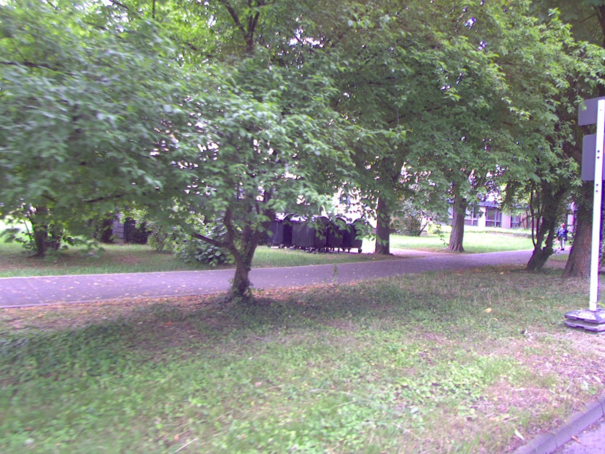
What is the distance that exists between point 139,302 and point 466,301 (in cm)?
528

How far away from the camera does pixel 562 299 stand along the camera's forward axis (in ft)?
27.8

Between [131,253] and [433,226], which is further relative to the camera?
[433,226]

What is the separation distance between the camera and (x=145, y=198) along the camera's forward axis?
140 inches

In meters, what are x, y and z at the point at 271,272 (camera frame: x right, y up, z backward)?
(-0.71, -0.99, -10.63)

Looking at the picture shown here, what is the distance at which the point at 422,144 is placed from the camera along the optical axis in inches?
222

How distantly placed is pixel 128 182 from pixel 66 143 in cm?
61

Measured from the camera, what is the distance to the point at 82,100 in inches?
104

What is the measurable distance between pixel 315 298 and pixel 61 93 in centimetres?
564

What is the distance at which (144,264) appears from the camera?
11341mm

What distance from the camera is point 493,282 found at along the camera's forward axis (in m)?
10.1

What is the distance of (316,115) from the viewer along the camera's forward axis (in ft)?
14.7

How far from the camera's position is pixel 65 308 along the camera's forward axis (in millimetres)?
6008

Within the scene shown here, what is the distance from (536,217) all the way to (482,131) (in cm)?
958

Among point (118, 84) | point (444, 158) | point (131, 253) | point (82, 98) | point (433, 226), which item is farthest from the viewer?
point (433, 226)

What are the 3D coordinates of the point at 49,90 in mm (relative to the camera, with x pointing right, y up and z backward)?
(-1377, 711, -2512)

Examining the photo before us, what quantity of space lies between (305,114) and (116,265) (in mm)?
7689

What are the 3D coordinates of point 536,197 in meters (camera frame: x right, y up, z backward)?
(6.75, 0.82, -14.14)

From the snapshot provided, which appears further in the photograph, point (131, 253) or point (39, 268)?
point (131, 253)

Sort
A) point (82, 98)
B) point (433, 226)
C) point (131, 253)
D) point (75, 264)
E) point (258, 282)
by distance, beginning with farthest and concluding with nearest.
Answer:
point (433, 226), point (131, 253), point (75, 264), point (258, 282), point (82, 98)

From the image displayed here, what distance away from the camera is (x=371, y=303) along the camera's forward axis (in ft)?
24.9

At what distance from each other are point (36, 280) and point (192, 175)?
581cm

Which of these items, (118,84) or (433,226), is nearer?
(118,84)
